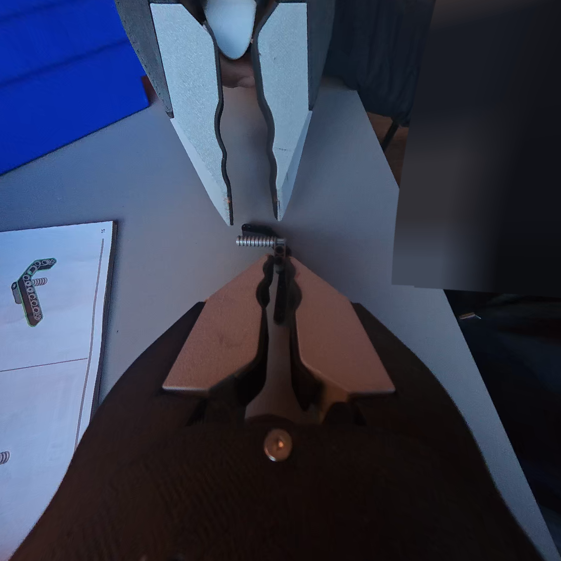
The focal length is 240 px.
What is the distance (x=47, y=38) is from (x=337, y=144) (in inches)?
8.59

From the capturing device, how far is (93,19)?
0.16m

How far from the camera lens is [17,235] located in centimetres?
16.7

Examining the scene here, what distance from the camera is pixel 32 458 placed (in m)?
0.12

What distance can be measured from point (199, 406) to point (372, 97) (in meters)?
0.35

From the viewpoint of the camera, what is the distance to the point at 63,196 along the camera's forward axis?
18.4cm

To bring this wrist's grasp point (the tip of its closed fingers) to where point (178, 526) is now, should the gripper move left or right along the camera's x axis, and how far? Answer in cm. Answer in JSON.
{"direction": "left", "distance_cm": 1.7}

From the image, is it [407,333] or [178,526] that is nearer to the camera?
[178,526]

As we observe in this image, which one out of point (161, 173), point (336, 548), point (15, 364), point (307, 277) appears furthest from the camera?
point (161, 173)

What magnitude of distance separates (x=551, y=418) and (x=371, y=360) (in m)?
0.20

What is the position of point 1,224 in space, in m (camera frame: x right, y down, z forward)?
(-0.203, -0.041, 0.171)

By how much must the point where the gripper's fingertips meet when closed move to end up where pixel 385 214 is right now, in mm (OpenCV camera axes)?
(89, -41, 47)

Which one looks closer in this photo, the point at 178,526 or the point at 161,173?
the point at 178,526

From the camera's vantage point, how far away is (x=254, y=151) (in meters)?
0.21

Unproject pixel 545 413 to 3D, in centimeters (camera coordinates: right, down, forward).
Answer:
(18.9, 9.5, 16.8)

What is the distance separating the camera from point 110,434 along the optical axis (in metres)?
0.06

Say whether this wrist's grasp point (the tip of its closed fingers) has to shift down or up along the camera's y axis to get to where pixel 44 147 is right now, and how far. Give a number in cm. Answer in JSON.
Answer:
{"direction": "up", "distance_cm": 9.4}

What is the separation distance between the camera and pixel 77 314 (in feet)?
0.49

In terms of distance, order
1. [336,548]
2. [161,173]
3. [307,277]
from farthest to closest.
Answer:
[161,173]
[307,277]
[336,548]

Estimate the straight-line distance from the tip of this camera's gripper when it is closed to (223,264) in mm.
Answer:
46

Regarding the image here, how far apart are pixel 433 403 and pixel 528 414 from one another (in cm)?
20.0

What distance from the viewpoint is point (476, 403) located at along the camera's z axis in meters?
0.15

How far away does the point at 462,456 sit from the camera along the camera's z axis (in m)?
0.05

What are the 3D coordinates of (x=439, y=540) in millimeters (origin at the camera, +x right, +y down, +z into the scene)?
(26, 42, 38)

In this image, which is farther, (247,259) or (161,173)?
(161,173)

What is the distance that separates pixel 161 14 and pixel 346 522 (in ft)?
0.59

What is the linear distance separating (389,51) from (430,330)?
0.903 feet
